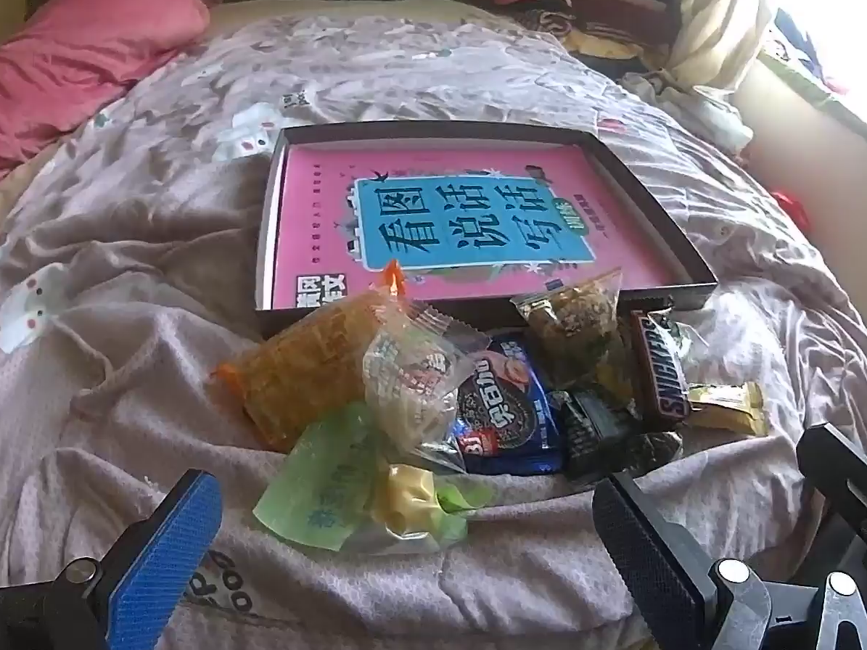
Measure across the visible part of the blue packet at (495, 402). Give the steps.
Real size: about 6.2 cm
Edges: (481, 354), (518, 475)
Size in pixels = sqrt((518 - 481)^2 + (475 - 354)^2) = 127 px
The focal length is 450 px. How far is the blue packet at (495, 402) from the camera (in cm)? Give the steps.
Depth = focal length * real size / size in pixels = 450 * 6.2 / 127 = 22.0 cm
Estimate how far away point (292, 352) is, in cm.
19.5
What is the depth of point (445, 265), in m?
0.290
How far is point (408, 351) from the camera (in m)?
0.171
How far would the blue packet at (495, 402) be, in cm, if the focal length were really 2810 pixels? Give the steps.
Depth = focal length * real size / size in pixels = 2810 * 6.2 / 127 = 137.2 cm
